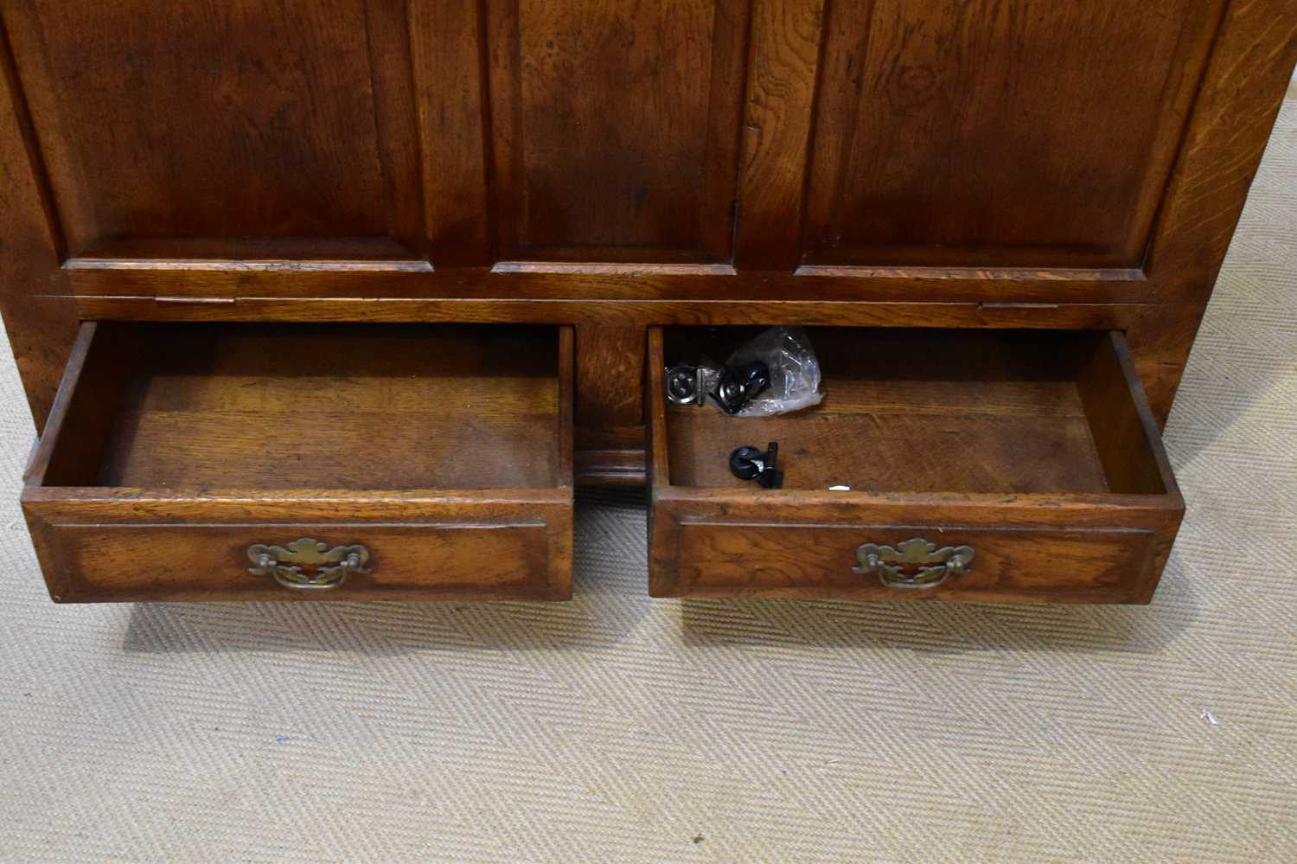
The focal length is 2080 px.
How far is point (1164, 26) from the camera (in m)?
1.645
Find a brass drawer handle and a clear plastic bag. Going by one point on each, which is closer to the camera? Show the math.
Brass drawer handle: at (917, 560), depth ≈ 168.7 cm
Clear plastic bag: at (783, 371), depth ≈ 189.1 cm
Compare the depths: 168.7 < 189.1
Answer: brass drawer handle
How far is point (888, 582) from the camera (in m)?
1.707
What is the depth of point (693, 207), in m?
1.744
